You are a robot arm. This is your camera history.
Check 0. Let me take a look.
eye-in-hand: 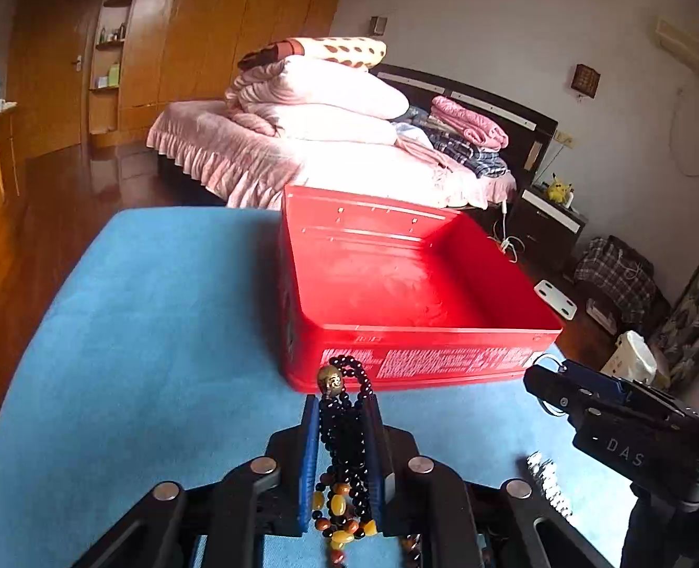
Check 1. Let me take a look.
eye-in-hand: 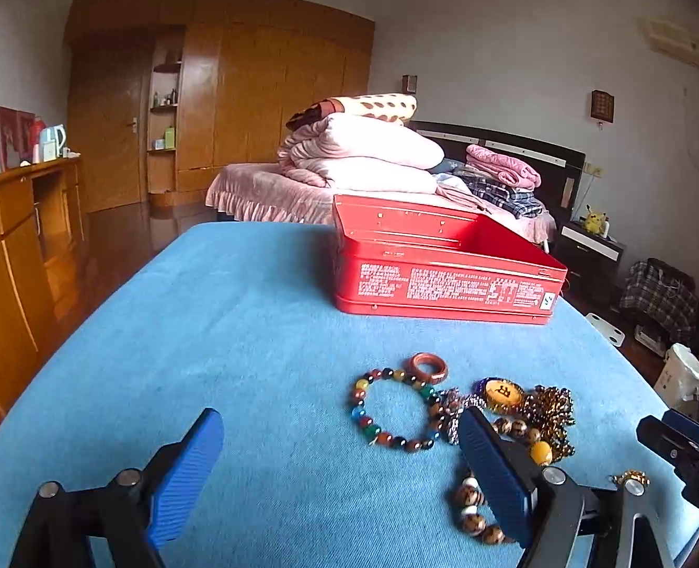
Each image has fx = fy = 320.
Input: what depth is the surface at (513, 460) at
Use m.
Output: The estimated depth of the surface at (513, 460) from the camera is 0.070m.
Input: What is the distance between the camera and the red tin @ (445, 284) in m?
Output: The red tin @ (445, 284) appears at a camera distance of 0.282m.
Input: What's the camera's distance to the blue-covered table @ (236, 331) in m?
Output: The depth at the blue-covered table @ (236, 331) is 0.243m.
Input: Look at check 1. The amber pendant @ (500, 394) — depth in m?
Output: The amber pendant @ (500, 394) has a depth from the camera of 0.194m.
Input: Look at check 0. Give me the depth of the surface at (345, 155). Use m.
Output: In camera coordinates, the surface at (345, 155) has a depth of 1.070m.
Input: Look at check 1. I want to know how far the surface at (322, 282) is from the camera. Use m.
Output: Judging by eye, the surface at (322, 282) is 0.340m from the camera.
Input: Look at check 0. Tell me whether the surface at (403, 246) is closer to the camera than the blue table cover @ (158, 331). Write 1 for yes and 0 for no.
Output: 0
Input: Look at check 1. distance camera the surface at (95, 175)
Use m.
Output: The surface at (95, 175) has a depth from the camera of 2.675m.
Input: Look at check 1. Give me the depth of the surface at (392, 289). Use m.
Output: The range from the camera to the surface at (392, 289) is 0.280m.
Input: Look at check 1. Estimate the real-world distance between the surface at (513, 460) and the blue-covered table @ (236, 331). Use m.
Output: The estimated distance from the blue-covered table @ (236, 331) to the surface at (513, 460) is 0.220m.
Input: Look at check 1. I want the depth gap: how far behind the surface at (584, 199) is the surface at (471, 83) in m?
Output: The surface at (471, 83) is more remote from the camera than the surface at (584, 199) by 0.576m.
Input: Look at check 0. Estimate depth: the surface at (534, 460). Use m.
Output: In camera coordinates, the surface at (534, 460) has a depth of 0.201m.
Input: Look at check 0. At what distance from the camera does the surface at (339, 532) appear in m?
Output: From the lens, the surface at (339, 532) is about 0.088m away.
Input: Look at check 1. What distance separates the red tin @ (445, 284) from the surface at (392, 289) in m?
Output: Straight-line distance, the red tin @ (445, 284) to the surface at (392, 289): 0.049m.
